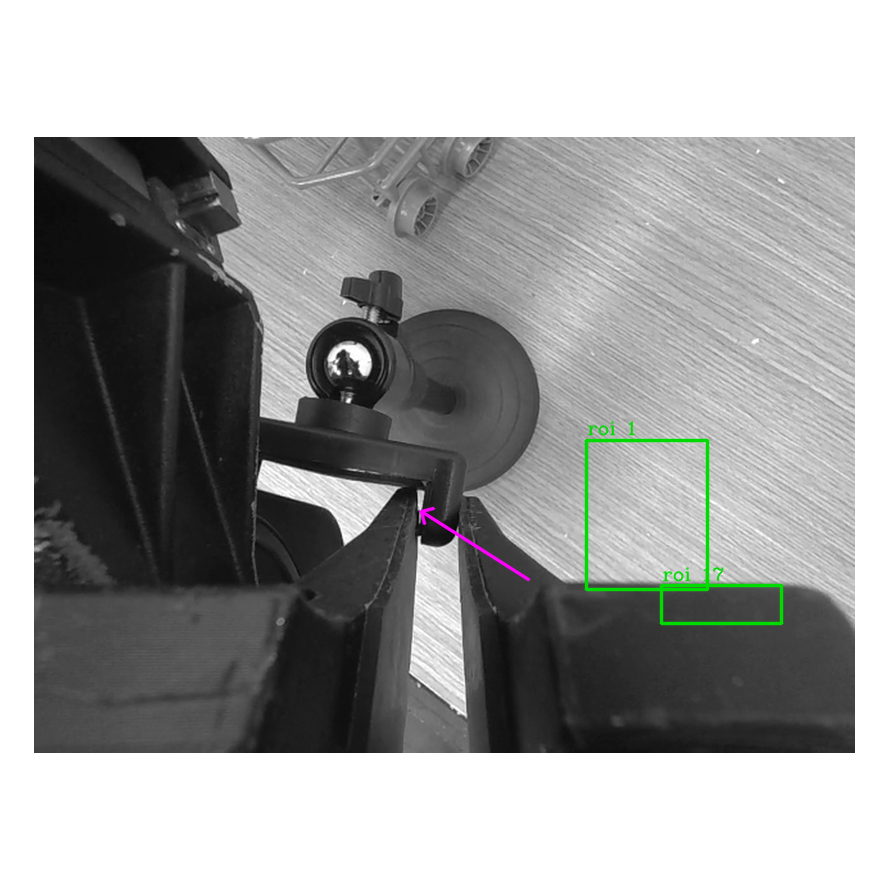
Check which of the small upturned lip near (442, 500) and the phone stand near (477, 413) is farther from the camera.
The phone stand.
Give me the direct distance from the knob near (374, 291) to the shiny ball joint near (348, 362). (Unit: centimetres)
2.3 cm.
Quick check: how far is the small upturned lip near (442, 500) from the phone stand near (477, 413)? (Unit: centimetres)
18.3 cm.
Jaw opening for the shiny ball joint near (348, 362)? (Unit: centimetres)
1.3 cm.
